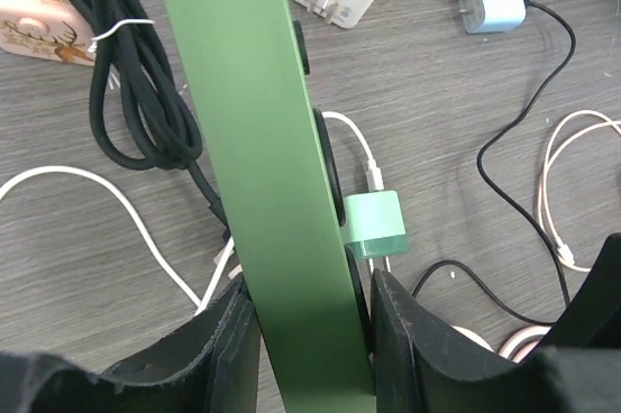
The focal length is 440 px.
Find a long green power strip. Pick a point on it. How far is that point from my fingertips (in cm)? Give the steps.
Where the fingertips would meet: at (314, 282), depth: about 14.9 cm
Long green power strip: at (227, 6), depth: about 9.8 cm
Forward = object depth - fingertip depth = 9.8 - 14.9 = -5.1 cm
Right of the fingertips: about -1.8 cm
Down from the fingertips: about -6.8 cm
Total distance = sqrt(forward^2 + right^2 + down^2) = sqrt((-5.1)^2 + (-1.8)^2 + (-6.8)^2) = 8.7 cm
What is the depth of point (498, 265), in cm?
36.2
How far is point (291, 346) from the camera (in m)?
0.123
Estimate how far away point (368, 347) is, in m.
0.127
